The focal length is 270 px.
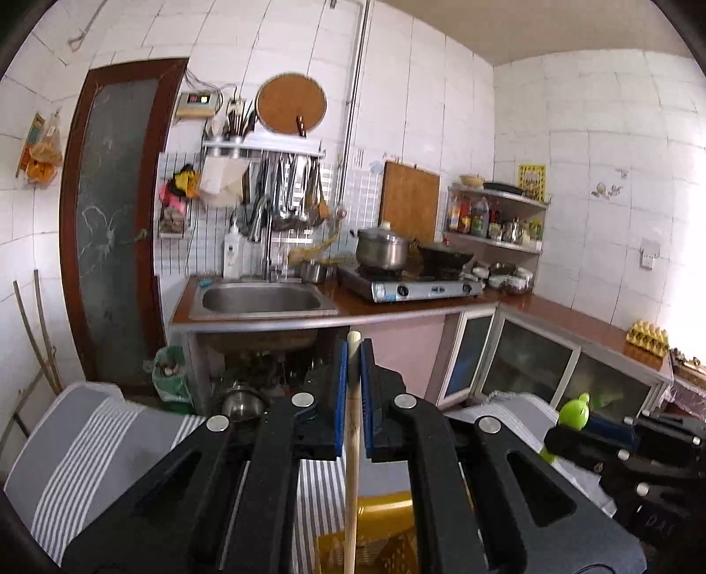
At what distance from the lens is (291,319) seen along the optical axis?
841 millimetres

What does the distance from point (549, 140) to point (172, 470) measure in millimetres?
2289

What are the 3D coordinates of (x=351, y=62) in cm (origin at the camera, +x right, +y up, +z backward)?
(-0.9, 127.8, -120.8)

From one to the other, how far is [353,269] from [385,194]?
540 millimetres

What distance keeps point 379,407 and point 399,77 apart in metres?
1.885

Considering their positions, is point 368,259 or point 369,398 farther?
point 368,259

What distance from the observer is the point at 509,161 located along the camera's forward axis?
1764 mm

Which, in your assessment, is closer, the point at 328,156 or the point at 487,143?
the point at 328,156

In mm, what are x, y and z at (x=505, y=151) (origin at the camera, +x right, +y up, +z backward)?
(1245, 1056, -1777)

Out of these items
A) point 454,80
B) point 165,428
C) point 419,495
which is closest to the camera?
point 419,495

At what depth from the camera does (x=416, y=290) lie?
44.81 inches

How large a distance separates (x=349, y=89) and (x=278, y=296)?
1.187 metres

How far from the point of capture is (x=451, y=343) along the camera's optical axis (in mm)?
1262

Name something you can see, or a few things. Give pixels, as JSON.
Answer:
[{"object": "wooden chopstick", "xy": [352, 486]}, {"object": "yellow perforated basket", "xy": [384, 534]}]

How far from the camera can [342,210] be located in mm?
1359

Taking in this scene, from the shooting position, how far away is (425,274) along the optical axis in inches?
53.83

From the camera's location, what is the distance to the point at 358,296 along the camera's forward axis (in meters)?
1.166

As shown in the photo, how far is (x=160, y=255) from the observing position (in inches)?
42.50
